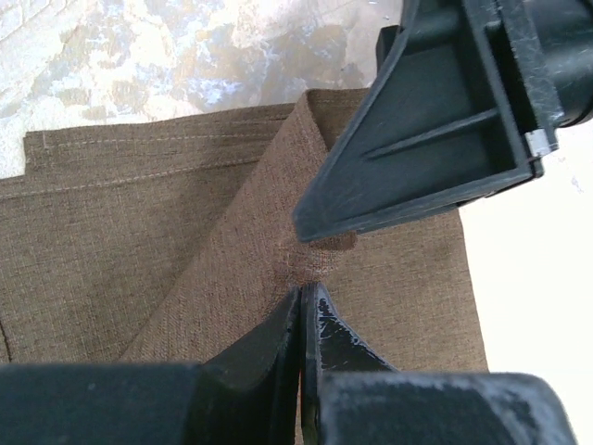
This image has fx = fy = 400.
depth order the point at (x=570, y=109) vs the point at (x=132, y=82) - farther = the point at (x=132, y=82)
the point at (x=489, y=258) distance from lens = 10.0 in
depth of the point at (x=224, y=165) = 8.5 in
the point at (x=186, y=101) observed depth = 8.6 in
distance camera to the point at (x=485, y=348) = 9.2 in
